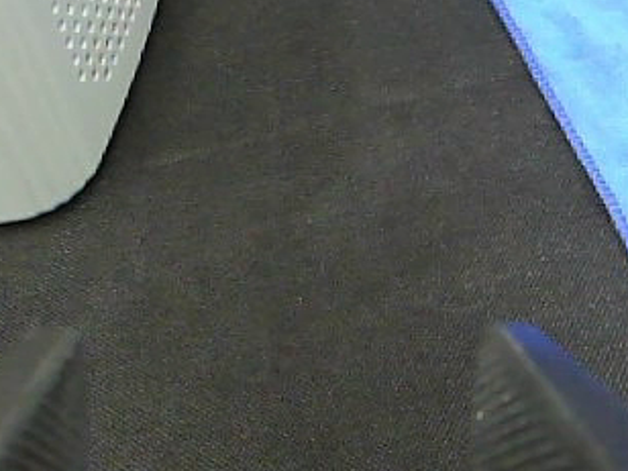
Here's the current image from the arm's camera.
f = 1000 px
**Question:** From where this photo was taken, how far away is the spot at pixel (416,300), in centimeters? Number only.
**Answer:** 41.2

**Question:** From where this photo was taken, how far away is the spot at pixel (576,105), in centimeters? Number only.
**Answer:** 46.0

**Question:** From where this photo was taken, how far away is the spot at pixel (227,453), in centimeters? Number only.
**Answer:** 38.4

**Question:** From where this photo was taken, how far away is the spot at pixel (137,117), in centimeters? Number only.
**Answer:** 48.4

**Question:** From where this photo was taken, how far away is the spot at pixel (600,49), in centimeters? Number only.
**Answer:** 47.7

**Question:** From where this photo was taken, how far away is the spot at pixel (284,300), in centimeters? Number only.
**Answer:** 41.8

